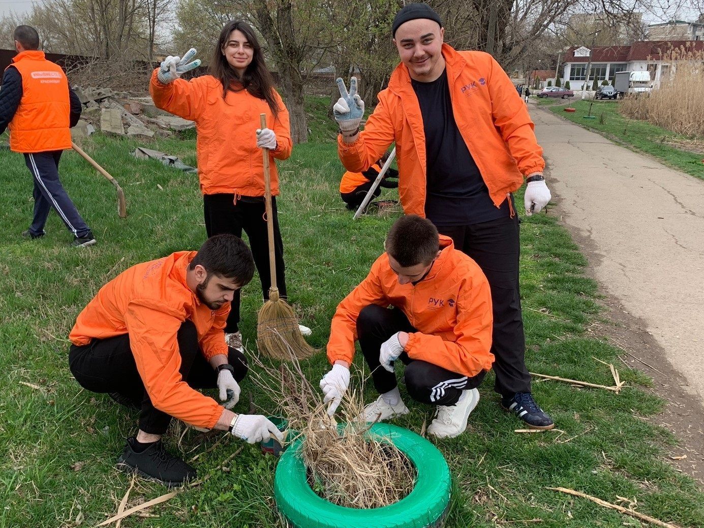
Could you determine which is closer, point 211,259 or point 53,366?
point 211,259

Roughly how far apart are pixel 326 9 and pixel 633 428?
11780mm

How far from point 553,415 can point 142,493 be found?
212 centimetres

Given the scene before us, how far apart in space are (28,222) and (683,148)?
14.0 meters

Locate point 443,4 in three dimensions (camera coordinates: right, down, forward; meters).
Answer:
(1.98, -5.62, 12.46)

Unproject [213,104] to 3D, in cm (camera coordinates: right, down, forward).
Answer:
(-84, -97, 349)

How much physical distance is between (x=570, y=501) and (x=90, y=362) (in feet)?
7.22

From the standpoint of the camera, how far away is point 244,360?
3141mm

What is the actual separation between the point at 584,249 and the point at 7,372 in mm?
5470

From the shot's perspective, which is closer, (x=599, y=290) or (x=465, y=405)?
(x=465, y=405)

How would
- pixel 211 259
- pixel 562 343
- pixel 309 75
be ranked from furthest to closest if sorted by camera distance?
pixel 309 75
pixel 562 343
pixel 211 259

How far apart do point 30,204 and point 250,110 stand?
401 centimetres

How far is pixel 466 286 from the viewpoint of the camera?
8.78ft

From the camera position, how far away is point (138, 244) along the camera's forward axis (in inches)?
209

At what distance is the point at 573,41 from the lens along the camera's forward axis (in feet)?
54.0

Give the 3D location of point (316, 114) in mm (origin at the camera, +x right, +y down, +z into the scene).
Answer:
(-1219, -5180, 19870)

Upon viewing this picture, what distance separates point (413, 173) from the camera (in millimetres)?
2966

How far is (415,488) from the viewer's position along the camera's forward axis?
2203mm

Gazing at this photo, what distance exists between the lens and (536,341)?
4.02 m

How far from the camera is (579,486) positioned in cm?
259

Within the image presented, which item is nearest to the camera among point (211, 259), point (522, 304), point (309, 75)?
point (211, 259)

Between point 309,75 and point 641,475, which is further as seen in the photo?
point 309,75

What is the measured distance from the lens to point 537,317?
444 cm
